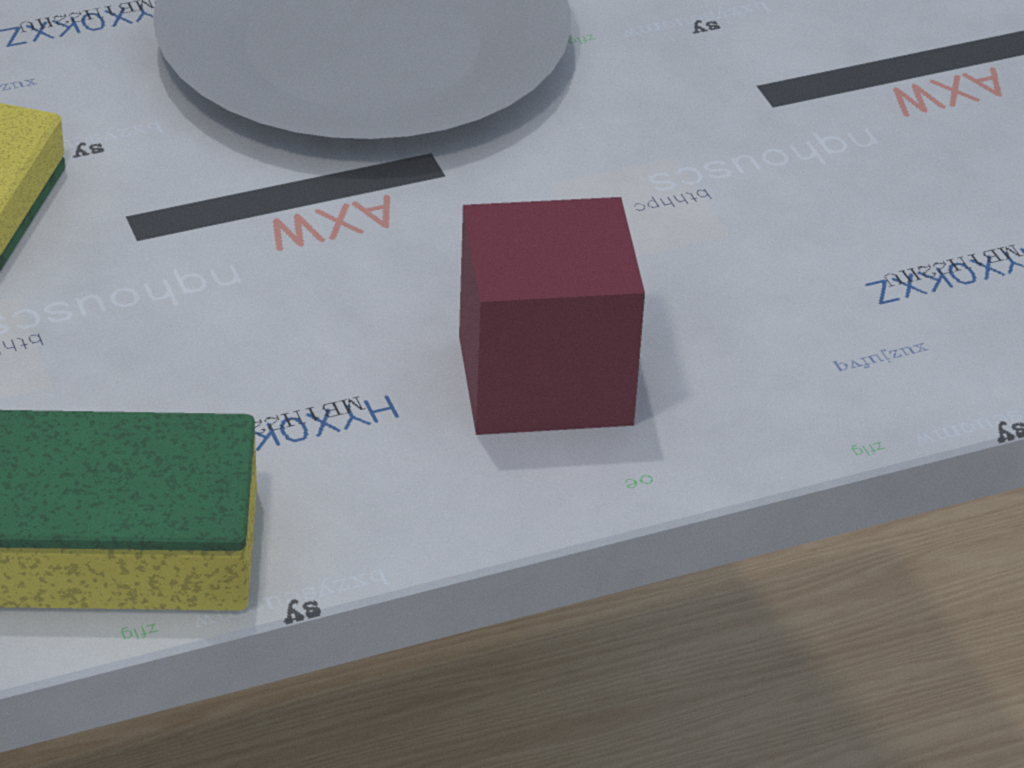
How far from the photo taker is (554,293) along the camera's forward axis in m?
1.04

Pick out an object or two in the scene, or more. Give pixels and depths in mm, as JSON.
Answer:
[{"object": "block", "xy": [550, 315], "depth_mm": 1049}]

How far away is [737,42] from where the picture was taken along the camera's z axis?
4.198ft

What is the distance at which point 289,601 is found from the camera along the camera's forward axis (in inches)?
39.98

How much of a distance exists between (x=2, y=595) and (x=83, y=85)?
1.016 feet

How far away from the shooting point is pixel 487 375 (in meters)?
1.06

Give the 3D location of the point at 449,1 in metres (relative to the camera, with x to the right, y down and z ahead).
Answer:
(-0.028, -0.169, 1.289)

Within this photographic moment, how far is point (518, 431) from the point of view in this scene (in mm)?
1084

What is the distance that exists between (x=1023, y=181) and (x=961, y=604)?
89.5 cm

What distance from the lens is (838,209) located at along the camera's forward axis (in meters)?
1.19

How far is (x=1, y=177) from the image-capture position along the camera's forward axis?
1.14 meters

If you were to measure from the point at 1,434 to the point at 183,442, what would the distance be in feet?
0.21

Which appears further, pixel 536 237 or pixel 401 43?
pixel 401 43

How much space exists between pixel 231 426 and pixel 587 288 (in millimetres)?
137

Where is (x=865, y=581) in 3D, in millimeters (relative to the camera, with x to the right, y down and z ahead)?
(252, 141, 2081)

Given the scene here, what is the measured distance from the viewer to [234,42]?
4.120ft

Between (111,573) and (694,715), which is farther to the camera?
(694,715)

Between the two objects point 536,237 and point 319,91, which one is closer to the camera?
point 536,237
